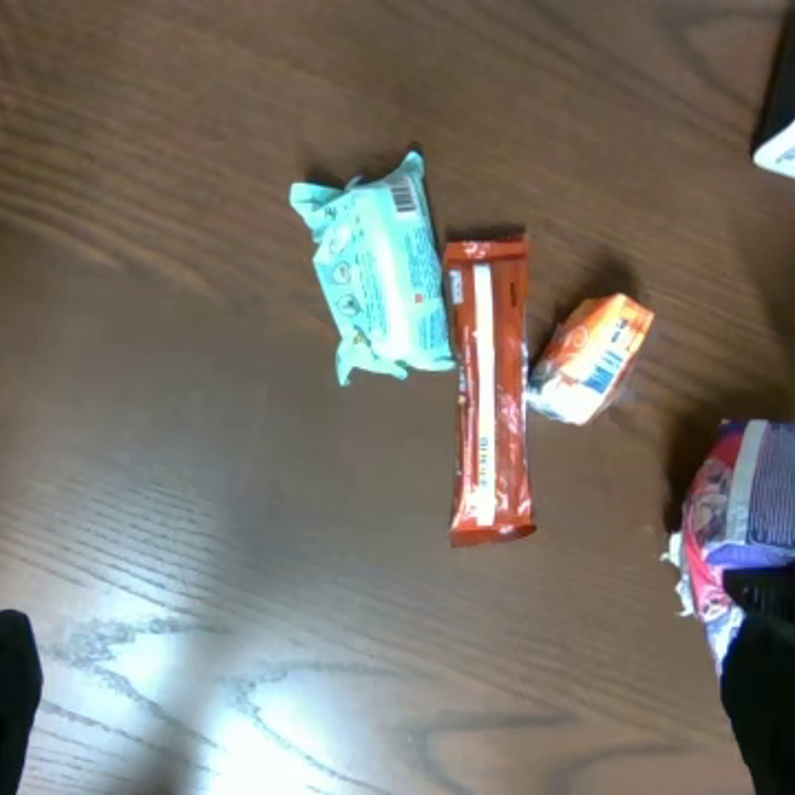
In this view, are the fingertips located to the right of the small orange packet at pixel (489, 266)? No
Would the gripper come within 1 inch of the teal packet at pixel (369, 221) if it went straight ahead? Yes
